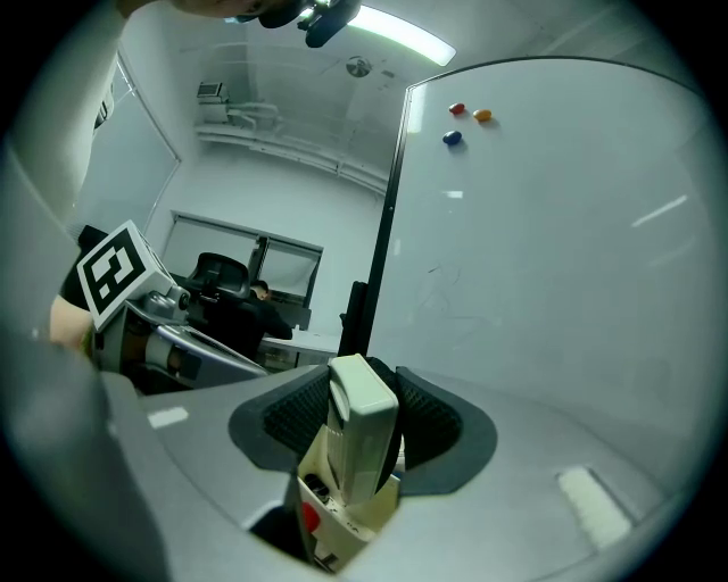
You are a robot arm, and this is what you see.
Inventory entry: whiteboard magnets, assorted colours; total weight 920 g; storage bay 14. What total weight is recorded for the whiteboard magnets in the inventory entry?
The recorded total weight is 920 g.

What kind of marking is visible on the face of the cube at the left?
A black-and-white square marker pattern

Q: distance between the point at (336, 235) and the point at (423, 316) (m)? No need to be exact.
2.1 metres

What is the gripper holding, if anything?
A pale, off-white block-shaped object

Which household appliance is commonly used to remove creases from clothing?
An iron

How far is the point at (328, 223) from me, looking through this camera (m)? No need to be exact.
2.1 metres

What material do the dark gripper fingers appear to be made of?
The dark gripper fingers appear to be made of rubber or a flexible plastic.

